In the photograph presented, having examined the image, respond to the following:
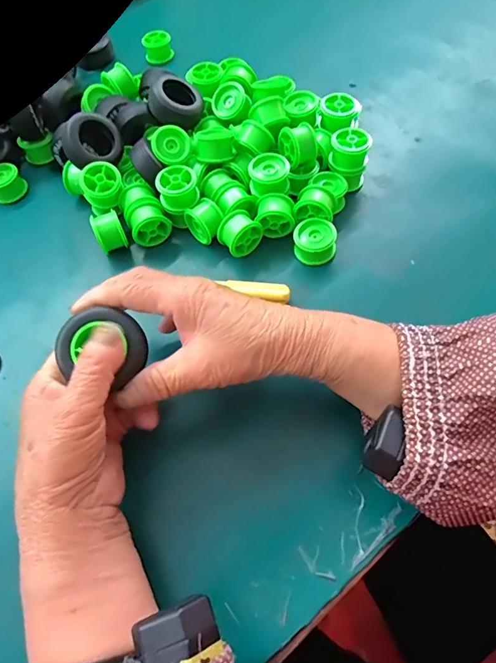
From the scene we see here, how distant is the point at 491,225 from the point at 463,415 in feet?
0.725

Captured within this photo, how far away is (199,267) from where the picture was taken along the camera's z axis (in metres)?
0.366

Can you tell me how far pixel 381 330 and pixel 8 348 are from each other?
0.910ft

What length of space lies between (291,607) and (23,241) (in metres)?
0.358

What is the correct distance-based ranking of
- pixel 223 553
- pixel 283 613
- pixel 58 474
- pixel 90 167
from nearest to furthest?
pixel 58 474 → pixel 283 613 → pixel 223 553 → pixel 90 167

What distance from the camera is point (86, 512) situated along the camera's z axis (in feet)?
0.708

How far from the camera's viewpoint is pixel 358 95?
461 mm

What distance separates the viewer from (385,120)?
1.402 ft

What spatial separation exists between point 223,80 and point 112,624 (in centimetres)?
43.1

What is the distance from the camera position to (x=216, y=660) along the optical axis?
6.81 inches

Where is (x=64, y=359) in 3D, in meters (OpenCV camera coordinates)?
(-0.103, 0.015, 0.235)

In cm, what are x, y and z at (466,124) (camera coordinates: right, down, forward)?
(21.5, -20.4, 41.4)

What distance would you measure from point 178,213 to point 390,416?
24.3cm

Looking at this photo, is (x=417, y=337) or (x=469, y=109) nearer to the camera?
(x=417, y=337)

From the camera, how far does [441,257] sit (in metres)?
0.344

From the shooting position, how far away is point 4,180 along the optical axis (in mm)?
398

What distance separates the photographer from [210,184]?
36.4 cm

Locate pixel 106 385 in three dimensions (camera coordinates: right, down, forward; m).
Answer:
(-0.075, 0.028, 0.221)

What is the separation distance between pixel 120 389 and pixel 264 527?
123 mm

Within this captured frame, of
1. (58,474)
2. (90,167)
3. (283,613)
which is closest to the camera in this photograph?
(58,474)

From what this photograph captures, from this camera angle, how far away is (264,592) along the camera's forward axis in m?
0.239

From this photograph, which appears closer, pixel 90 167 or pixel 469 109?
pixel 90 167

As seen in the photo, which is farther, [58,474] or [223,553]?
[223,553]
